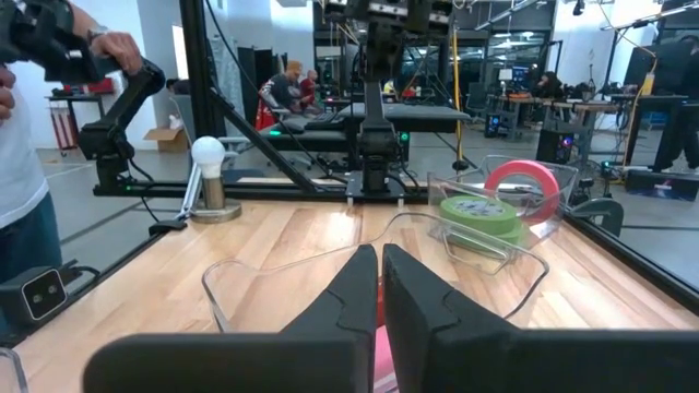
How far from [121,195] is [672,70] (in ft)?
16.73

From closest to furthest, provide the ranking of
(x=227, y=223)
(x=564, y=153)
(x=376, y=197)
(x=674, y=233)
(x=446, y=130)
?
1. (x=227, y=223)
2. (x=376, y=197)
3. (x=446, y=130)
4. (x=674, y=233)
5. (x=564, y=153)

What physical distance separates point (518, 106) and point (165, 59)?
18.386 ft

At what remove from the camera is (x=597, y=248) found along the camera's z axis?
562mm

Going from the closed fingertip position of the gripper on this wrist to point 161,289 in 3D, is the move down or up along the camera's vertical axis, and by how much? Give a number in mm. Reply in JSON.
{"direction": "down", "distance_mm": 97}

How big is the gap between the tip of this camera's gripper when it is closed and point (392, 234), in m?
0.51

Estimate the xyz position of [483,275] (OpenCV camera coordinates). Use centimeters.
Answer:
(18.8, 10.5, 48.2)

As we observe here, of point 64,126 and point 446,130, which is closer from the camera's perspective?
point 446,130

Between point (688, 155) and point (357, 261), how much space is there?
543.8cm

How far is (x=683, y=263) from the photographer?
7.565 feet

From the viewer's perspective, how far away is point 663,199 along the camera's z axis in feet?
11.63

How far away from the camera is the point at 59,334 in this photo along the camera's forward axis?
14.44 inches

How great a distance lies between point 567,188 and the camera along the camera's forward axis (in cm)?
61.5

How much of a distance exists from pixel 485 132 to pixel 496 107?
45.1 cm

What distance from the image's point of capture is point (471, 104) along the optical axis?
5699 millimetres

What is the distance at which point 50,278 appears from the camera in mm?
387

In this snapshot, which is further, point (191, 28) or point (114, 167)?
point (114, 167)

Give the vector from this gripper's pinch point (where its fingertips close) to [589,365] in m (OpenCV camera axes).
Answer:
(0.014, -0.002, -0.074)

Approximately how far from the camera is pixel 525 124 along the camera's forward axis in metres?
5.78

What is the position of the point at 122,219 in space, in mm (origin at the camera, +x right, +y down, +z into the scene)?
(-1889, 177, 2977)

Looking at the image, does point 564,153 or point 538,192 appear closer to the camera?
point 538,192

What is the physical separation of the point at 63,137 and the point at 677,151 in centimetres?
819.8

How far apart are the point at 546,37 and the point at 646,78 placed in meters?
1.60

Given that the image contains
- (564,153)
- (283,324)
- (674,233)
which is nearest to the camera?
(283,324)

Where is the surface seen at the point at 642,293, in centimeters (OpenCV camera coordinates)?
(37.5, 11.9, 44.2)

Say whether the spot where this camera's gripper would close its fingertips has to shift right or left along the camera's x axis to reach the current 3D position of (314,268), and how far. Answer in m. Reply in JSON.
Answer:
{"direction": "left", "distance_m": 0.056}

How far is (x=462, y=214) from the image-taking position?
0.56 meters
